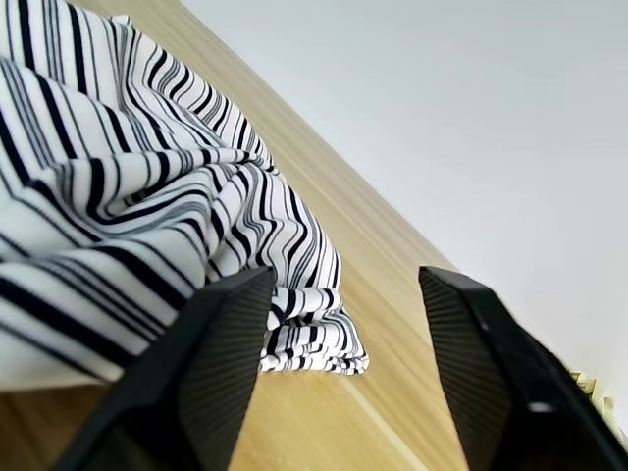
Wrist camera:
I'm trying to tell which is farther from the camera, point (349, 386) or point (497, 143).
I think point (497, 143).
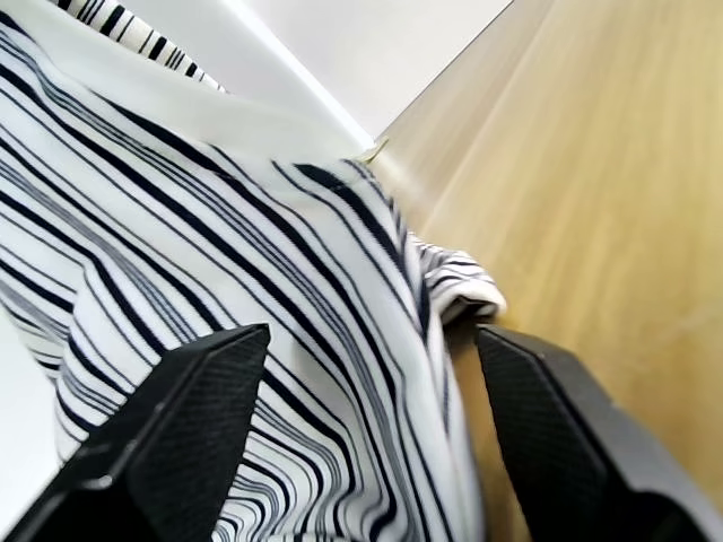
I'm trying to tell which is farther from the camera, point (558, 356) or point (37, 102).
I think point (37, 102).
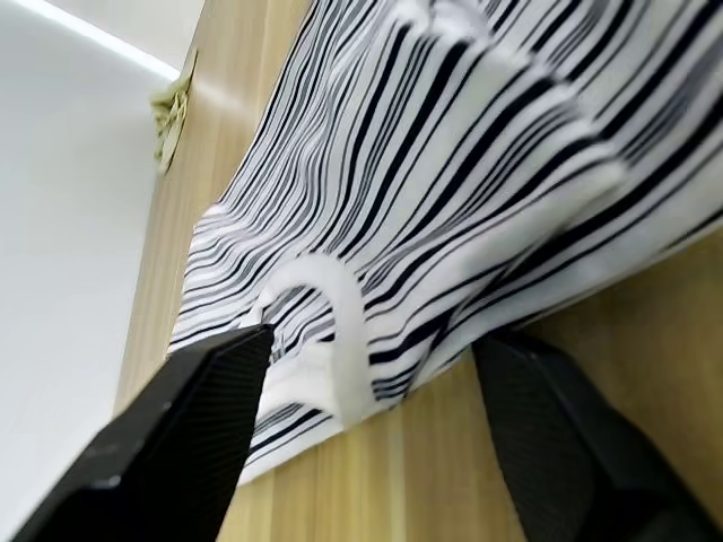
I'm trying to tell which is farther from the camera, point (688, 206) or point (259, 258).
I think point (259, 258).
